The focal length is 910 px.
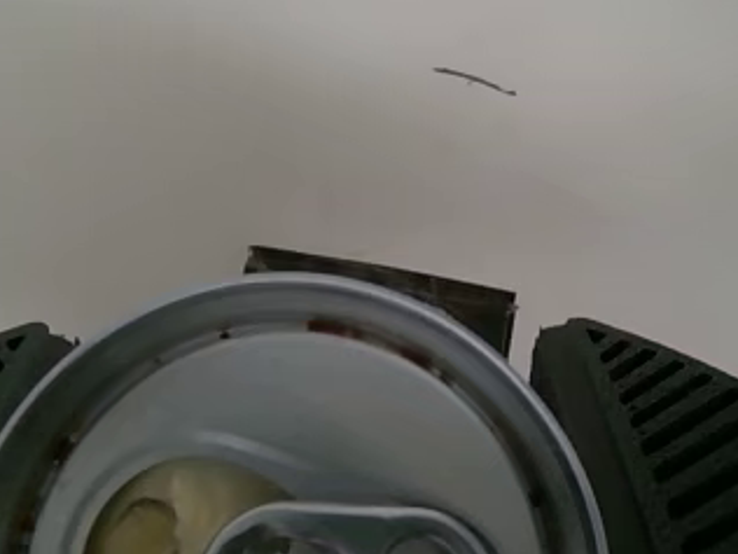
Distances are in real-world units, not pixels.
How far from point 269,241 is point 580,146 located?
87 mm

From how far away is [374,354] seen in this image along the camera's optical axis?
93 millimetres

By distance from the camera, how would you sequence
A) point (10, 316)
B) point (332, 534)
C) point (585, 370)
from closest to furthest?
point (332, 534), point (585, 370), point (10, 316)

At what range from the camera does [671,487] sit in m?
0.089

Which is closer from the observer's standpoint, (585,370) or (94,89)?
(585,370)

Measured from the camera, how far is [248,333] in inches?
3.68

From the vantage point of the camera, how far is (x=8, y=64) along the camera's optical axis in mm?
241

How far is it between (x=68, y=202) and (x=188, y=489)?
0.164m

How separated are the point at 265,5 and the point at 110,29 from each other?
42mm

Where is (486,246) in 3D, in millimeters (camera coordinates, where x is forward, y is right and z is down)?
(238, 31, -8)

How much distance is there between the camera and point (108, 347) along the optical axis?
91 millimetres

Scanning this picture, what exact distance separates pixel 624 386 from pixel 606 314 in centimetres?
13.2

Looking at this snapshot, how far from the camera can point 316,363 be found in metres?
0.092

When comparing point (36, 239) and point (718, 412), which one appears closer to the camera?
point (718, 412)

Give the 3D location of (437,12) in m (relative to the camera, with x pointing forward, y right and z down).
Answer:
(0.249, 0.019, -0.072)

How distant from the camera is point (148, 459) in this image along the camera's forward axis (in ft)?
0.290

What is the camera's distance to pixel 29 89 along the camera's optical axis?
0.240 meters

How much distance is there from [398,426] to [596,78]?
181 millimetres

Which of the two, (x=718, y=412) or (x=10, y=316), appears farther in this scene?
(x=10, y=316)

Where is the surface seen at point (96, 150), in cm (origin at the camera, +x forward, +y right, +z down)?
(23.8, -7.1, -3.3)

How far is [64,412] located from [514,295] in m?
0.161

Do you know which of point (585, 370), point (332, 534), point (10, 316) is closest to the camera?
point (332, 534)

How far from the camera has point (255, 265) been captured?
233mm
